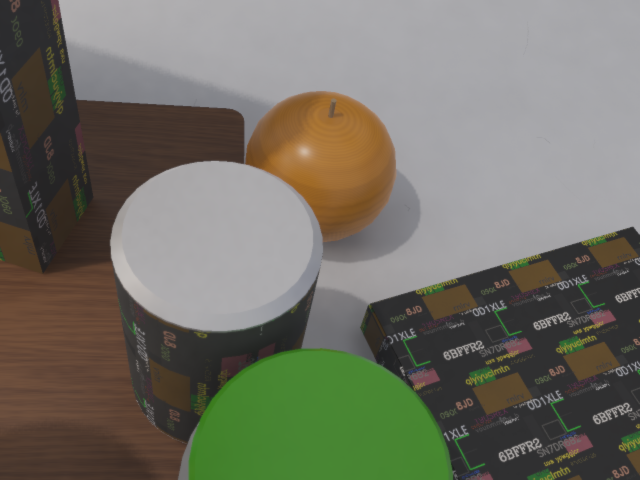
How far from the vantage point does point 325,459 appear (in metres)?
0.225

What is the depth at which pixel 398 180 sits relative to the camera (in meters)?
0.432

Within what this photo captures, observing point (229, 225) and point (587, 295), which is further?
point (587, 295)

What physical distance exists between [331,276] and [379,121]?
0.084 metres

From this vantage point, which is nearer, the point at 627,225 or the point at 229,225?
the point at 229,225

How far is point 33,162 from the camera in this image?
31.7cm

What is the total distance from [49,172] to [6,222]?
0.030m

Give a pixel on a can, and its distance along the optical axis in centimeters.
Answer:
(210,282), 24.3 centimeters

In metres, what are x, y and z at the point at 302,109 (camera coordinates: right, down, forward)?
(-0.008, -0.063, 0.355)

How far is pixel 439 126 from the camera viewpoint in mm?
464

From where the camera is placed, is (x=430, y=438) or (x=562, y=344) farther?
(x=562, y=344)

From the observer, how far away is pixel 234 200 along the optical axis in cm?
26.5

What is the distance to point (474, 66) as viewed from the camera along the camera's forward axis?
0.505m

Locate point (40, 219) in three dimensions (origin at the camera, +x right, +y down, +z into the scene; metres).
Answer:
(-0.130, -0.009, 0.340)

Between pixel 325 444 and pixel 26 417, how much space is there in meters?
0.159

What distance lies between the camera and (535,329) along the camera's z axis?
354 millimetres

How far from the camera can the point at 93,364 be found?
0.338 metres

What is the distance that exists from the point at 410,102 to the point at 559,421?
0.230m
